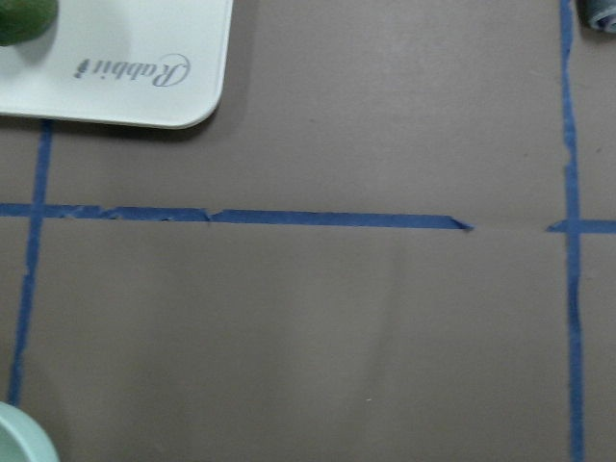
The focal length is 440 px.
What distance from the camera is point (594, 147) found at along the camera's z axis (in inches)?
13.15

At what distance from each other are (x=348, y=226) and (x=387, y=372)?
10.7 cm

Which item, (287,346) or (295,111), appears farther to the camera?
(295,111)

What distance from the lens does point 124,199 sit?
0.335 metres

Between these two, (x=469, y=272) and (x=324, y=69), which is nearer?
(x=469, y=272)

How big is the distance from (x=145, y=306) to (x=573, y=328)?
12.16 inches

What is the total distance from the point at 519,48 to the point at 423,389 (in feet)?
0.878

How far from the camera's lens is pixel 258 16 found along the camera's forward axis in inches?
13.84

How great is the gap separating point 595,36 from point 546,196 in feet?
0.446

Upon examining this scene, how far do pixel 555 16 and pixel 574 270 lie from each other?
0.651 ft

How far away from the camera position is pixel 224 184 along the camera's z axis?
335 mm

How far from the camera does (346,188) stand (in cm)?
33.3

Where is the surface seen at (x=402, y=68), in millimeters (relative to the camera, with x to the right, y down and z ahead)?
(72, -124, 344)

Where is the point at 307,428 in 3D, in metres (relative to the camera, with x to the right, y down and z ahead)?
(-0.001, 0.140, 0.313)

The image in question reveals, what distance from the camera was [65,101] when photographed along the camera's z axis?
0.342 m

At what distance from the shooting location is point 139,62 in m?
0.346

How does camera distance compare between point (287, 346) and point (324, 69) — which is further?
point (324, 69)

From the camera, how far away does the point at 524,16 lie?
0.348 metres

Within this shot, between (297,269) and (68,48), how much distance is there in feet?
0.820

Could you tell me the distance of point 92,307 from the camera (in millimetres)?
325

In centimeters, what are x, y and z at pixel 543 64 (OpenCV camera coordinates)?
(18.0, -12.7, 34.2)
